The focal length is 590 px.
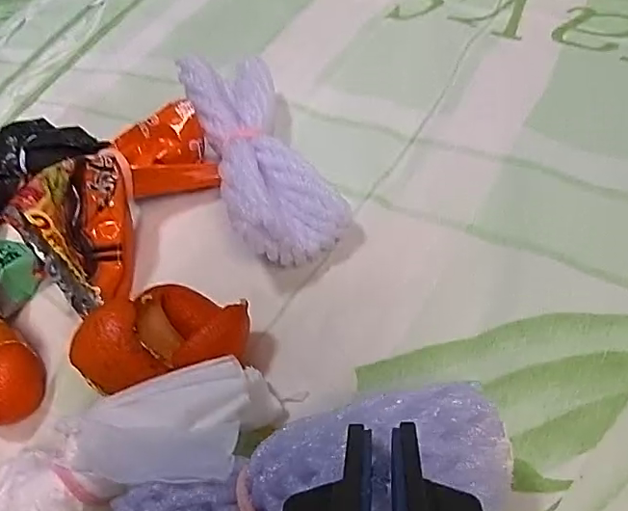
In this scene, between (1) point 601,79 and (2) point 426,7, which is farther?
(2) point 426,7

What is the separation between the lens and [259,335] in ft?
0.817

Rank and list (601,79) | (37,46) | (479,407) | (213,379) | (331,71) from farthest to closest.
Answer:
(37,46)
(331,71)
(601,79)
(213,379)
(479,407)

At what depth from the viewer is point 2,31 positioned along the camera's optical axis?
2.226ft

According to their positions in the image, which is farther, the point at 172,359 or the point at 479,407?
the point at 172,359

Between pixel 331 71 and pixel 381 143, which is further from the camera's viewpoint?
pixel 331 71

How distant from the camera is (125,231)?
285 mm

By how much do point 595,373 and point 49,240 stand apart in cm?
22.8

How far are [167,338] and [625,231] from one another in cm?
19.2

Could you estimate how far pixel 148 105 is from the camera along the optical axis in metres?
0.404

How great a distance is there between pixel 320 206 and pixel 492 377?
0.105 m

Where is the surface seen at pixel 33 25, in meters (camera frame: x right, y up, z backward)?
(-0.352, 0.284, -0.635)

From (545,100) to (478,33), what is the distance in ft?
0.257

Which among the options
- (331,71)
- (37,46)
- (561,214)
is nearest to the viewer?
(561,214)

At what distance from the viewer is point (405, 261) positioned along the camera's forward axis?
25.0 cm

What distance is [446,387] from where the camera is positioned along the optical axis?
0.154 m

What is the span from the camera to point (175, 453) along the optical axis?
18.2cm

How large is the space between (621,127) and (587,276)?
93mm

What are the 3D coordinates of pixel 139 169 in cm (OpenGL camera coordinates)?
(-9.2, 4.5, -29.9)

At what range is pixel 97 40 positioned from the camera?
520mm

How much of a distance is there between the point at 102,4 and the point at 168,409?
54.0cm

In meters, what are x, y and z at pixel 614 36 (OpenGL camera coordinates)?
(0.173, 0.133, -0.300)

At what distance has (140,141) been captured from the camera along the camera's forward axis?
0.303m
